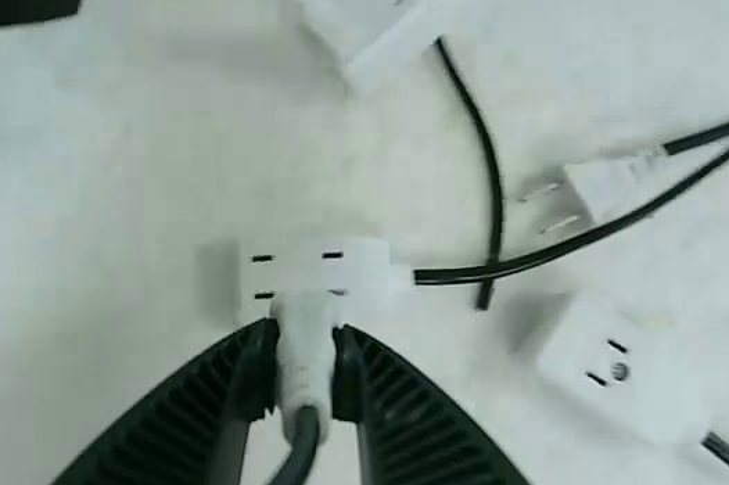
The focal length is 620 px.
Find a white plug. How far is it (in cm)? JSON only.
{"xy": [600, 359], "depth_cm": 18.9}
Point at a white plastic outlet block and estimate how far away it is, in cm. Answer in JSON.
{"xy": [351, 266], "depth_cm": 19.8}
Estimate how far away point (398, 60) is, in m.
0.214
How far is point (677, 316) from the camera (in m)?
0.213
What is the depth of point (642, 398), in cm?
18.6
